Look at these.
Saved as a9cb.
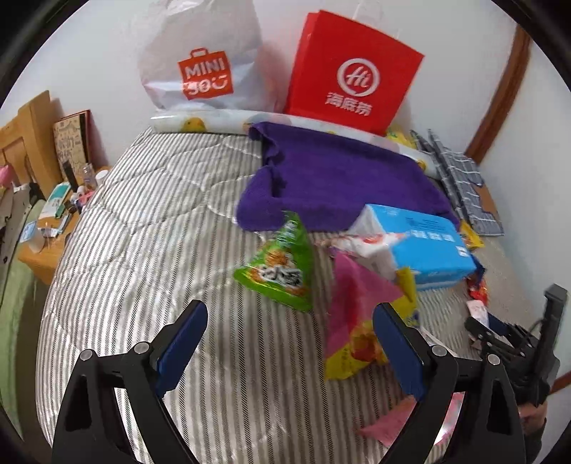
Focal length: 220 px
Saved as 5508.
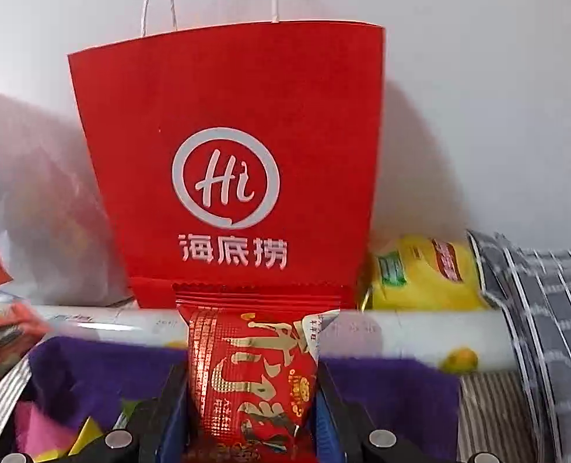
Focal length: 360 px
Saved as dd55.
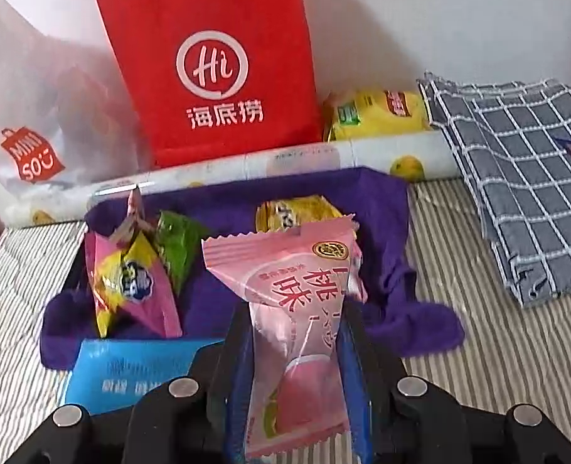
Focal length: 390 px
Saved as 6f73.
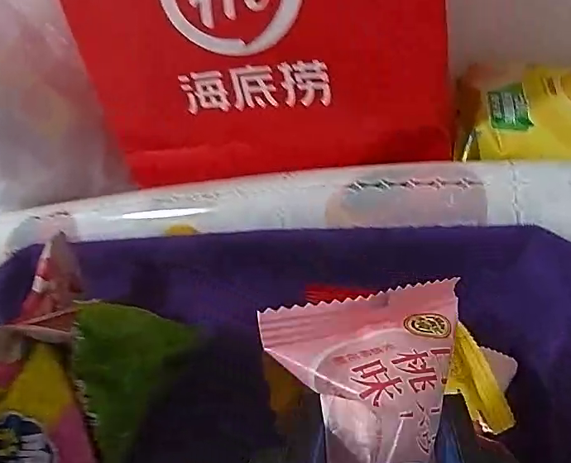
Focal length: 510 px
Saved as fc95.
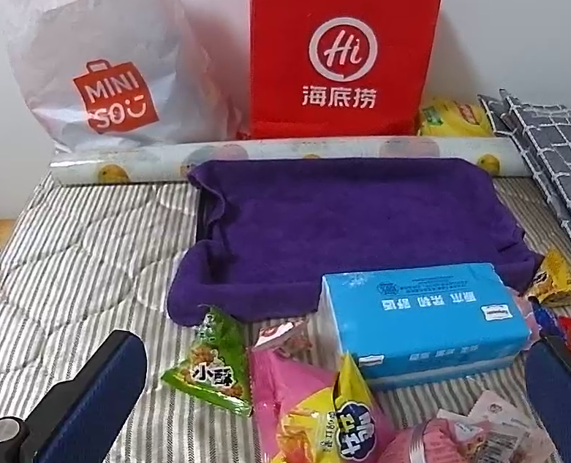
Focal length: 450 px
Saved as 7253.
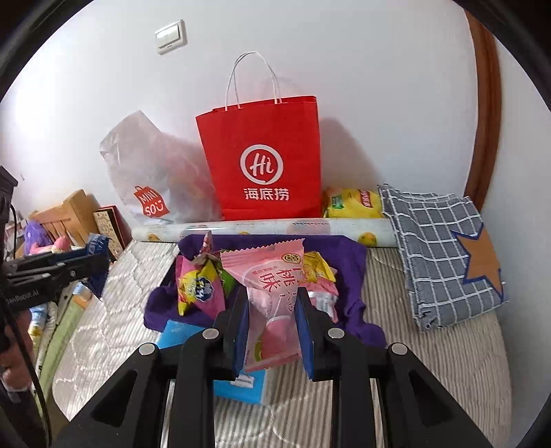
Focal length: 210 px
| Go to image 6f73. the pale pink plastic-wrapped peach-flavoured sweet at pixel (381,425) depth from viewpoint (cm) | 10 |
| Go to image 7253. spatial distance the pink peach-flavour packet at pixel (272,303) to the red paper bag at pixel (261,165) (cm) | 34 |
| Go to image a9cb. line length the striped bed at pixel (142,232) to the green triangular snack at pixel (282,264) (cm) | 16 |
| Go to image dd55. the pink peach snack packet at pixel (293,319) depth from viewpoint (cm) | 10 |
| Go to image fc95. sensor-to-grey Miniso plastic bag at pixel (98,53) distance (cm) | 45 |
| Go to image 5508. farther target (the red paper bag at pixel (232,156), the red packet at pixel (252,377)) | red paper bag |
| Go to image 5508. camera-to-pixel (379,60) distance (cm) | 20 |
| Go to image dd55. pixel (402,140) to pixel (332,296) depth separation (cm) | 32 |
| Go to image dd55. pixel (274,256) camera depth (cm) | 12 |
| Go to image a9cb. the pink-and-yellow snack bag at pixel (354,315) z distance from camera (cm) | 15 |
